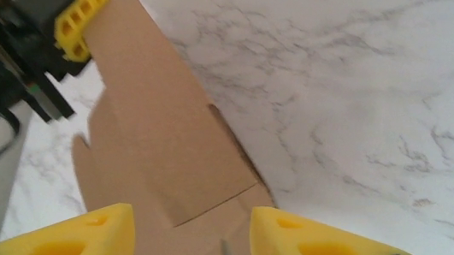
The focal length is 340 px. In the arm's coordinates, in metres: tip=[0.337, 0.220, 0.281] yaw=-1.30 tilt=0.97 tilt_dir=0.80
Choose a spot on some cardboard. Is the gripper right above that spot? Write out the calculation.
Cardboard: pixel (162, 153)
Spot straight below the gripper: (376, 220)
Error right in the picture ≈ -0.048 m
Error up in the picture ≈ 0.030 m
Picture right, in the arm's axes = (cos(yaw), sin(yaw)) = (cos(-1.30), sin(-1.30)) = (0.267, -0.964)
Picture up, in the arm's axes = (-sin(yaw), cos(yaw)) = (0.964, 0.267)
Move = error right × picture right + error up × picture up = -0.048 × (0.267, -0.964) + 0.030 × (0.964, 0.267) = (0.016, 0.054) m
Target = tip + move = (0.337, 0.220) + (0.016, 0.054) = (0.353, 0.274) m
Distance to move = √(0.016² + 0.054²) = 0.056 m
Lined up (within 0.02 m)? 0.056 ≥ 0.02, so no
